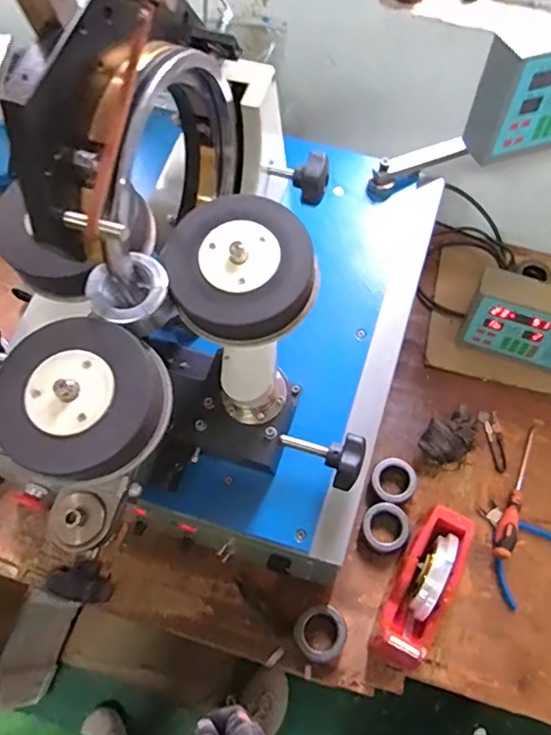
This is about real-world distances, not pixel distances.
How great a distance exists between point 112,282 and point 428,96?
629 millimetres

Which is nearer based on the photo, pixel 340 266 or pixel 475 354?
pixel 340 266

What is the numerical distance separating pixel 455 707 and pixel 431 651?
0.660m

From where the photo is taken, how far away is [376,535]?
0.776 metres

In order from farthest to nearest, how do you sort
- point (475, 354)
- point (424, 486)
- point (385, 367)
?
1. point (475, 354)
2. point (424, 486)
3. point (385, 367)

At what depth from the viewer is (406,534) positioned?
75.3cm

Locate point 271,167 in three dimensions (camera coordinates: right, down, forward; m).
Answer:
(-0.002, -0.251, 0.677)

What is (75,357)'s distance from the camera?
460mm

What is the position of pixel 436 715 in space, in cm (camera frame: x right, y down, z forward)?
(36.6, 78.5, 118.6)

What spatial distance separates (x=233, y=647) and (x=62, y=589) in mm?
295

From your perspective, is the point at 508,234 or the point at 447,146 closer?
the point at 447,146

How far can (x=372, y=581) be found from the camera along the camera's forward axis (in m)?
0.755

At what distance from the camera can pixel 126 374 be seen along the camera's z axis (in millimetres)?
455

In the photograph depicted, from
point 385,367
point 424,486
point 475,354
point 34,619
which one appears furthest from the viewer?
point 34,619

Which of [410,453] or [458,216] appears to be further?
[458,216]

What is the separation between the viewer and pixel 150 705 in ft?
4.017

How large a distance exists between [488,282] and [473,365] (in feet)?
0.516

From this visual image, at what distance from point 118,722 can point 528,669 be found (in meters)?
0.921

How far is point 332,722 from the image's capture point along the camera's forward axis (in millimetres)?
1219

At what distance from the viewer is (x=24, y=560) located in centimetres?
78.8

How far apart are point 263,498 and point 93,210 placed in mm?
364

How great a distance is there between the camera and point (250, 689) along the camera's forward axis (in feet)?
3.905

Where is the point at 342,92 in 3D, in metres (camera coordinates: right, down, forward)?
(0.116, -0.463, 0.898)
